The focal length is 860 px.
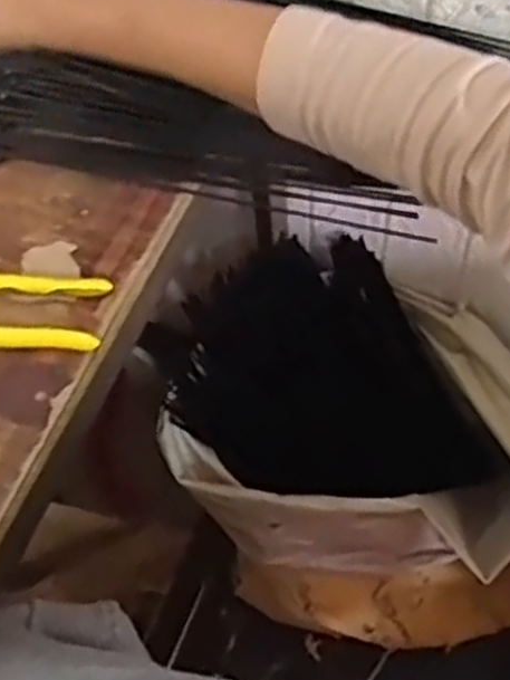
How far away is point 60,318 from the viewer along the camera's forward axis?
0.532 metres

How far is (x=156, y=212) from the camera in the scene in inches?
22.10

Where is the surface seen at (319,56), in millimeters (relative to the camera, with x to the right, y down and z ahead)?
(30, -129, 379)

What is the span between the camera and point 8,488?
1.571 ft

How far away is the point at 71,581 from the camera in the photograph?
42.78 inches

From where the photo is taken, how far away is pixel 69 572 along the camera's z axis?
3.562 ft

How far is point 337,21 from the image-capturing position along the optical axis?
0.384 meters

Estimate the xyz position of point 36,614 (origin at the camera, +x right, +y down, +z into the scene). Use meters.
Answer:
(-0.139, 0.173, 0.581)

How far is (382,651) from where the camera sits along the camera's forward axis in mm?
1069

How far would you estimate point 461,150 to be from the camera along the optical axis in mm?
367

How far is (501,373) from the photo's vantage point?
81.9 centimetres
